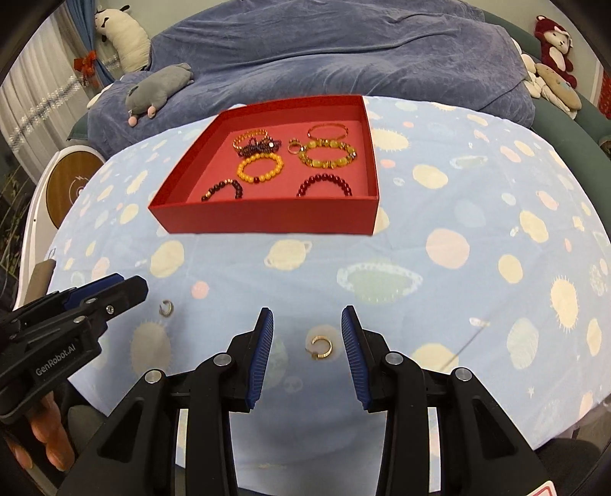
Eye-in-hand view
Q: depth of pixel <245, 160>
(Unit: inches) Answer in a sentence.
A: It's about 12.1 in away.
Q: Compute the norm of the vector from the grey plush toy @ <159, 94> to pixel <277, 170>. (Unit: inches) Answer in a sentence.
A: It's about 41.3 in.
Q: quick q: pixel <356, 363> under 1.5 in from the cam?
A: no
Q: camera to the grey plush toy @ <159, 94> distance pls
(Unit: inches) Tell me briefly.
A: Roughly 29.7 in.
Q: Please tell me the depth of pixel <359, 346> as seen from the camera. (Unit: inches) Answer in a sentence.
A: The camera is 3.5 in from pixel <359, 346>.
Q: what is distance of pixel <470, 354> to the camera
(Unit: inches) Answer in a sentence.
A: The depth is 5.7 in.
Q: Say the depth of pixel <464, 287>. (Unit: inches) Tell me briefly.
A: Estimated at 6.9 in.
